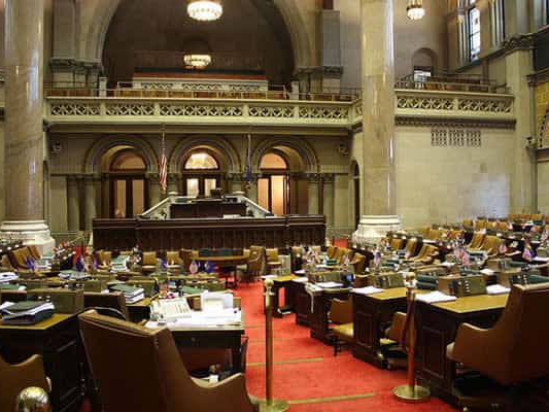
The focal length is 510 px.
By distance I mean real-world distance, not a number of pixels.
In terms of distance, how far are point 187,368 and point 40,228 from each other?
9490 millimetres

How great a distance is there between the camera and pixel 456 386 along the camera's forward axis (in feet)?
14.7

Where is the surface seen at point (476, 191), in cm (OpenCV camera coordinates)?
(734, -54, 1879)

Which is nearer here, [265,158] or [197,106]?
[197,106]

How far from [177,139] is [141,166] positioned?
392 centimetres

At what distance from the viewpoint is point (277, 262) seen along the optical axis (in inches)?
461

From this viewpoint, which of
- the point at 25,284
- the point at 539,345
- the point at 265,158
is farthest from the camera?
the point at 265,158

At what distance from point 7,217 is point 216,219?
16.9 ft

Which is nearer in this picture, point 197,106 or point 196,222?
point 196,222

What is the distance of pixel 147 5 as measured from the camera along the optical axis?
2582 centimetres

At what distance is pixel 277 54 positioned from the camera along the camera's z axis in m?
26.9

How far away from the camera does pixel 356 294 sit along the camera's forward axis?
5.74 m

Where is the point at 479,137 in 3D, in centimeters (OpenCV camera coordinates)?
(743, -248, 1872)

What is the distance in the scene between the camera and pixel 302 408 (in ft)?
14.6

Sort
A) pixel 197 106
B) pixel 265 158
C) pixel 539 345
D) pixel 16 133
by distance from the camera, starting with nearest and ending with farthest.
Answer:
pixel 539 345
pixel 16 133
pixel 197 106
pixel 265 158

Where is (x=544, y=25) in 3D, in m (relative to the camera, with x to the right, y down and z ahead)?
(9.86, -6.61, 18.90)

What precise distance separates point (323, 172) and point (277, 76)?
28.1ft

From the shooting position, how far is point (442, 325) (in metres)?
4.56

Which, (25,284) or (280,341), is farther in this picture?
(280,341)

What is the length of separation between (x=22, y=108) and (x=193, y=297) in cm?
986

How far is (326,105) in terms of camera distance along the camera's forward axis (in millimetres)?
19143

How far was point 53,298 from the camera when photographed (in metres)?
4.10

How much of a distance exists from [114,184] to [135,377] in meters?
20.8
